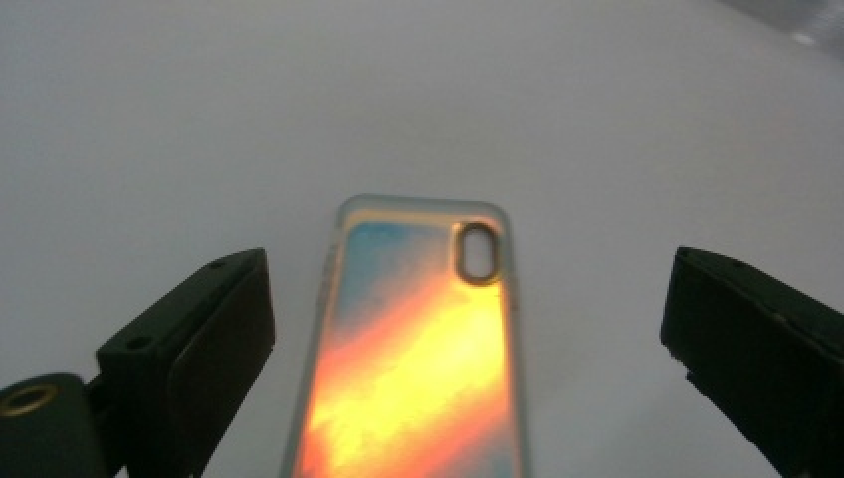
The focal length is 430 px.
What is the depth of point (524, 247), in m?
0.20
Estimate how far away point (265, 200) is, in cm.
20.3
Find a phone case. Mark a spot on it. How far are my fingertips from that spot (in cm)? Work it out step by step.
Where the fingertips would meet: at (459, 268), depth ≈ 11.4 cm
Phone case: at (413, 359), depth ≈ 16.3 cm
Ahead = object depth − fingertip depth = 16.3 − 11.4 = 4.9 cm
Right of the fingertips ≈ -1.3 cm
Down from the fingertips ≈ 3.8 cm
Distance = √(ahead² + right² + down²) = √(4.9² + (-1.3)² + 3.8²) = 6.3 cm
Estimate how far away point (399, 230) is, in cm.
19.9
